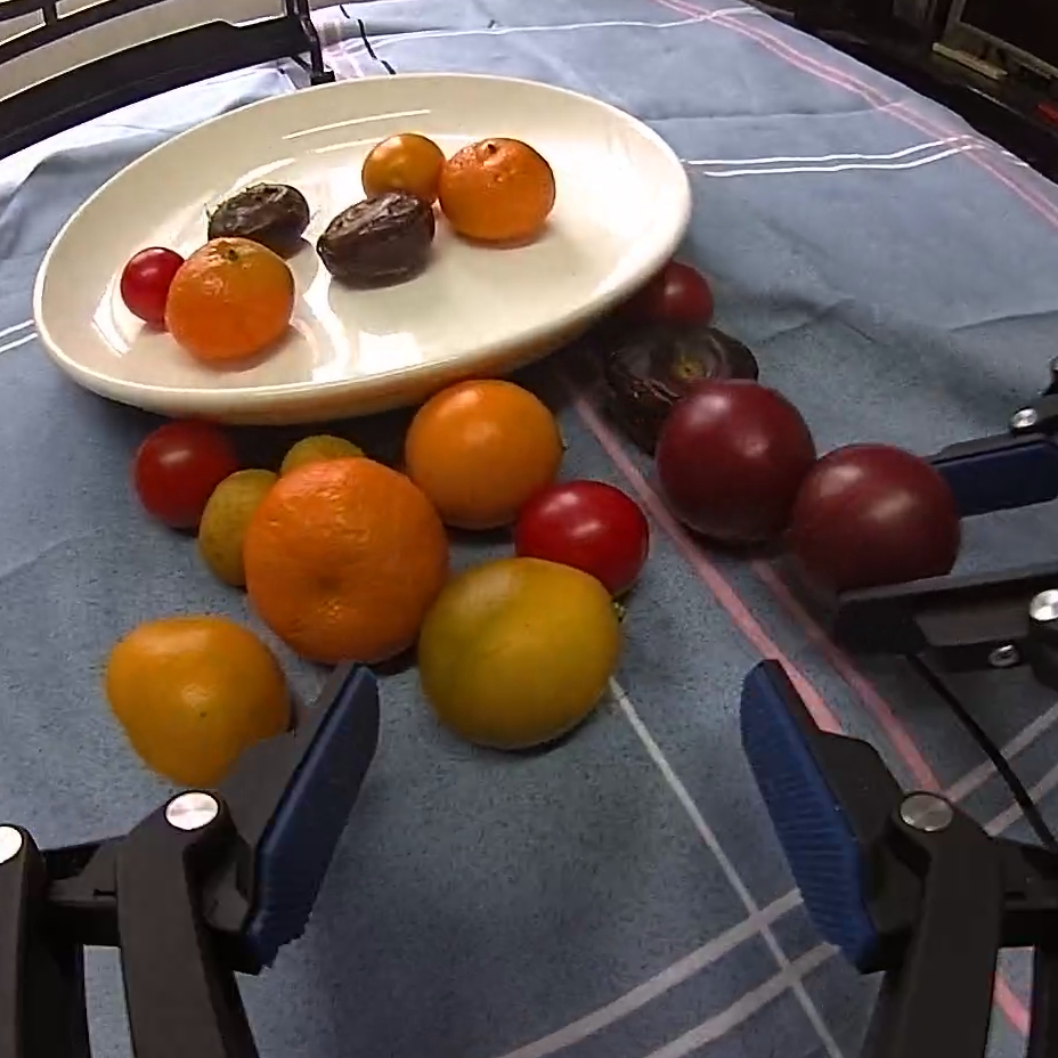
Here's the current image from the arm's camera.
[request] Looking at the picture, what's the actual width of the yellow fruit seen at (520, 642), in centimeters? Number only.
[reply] 3.7
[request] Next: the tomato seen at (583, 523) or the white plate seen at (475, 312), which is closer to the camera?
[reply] tomato
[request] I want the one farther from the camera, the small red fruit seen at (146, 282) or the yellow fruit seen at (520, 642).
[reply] small red fruit
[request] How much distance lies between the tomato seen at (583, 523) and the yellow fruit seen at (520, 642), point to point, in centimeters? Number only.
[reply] 3.6
